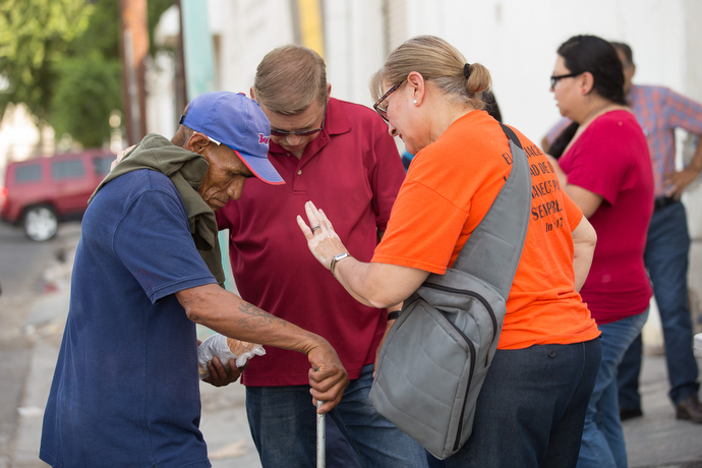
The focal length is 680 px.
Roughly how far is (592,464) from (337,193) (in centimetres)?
156

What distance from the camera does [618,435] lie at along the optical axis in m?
3.11

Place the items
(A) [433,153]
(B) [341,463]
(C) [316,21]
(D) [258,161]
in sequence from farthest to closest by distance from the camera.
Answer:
(C) [316,21]
(B) [341,463]
(D) [258,161]
(A) [433,153]

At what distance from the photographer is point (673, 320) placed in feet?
13.7

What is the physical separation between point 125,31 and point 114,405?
1132 centimetres

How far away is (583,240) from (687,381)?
237 cm

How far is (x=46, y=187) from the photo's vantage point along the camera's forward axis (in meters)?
17.6

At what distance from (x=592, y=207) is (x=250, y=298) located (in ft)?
4.72

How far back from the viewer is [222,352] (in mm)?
2307

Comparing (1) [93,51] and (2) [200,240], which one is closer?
(2) [200,240]

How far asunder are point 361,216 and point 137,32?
421 inches

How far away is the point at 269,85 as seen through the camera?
234cm

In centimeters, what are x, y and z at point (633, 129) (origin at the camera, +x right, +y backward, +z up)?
(121, -291, 45)

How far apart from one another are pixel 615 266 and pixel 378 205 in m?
1.12

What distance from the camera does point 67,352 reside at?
194cm

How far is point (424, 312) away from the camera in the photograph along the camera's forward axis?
72.6 inches

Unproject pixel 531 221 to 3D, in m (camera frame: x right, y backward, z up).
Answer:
(0.48, -1.81, 0.03)

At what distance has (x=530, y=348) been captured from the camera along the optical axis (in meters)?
1.81

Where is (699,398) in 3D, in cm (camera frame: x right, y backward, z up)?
(224, -438, -106)

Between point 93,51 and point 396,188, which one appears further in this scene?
point 93,51

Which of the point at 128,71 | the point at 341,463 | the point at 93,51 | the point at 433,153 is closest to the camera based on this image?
the point at 433,153

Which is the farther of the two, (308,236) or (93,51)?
(93,51)

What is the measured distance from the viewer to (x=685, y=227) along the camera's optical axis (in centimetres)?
418
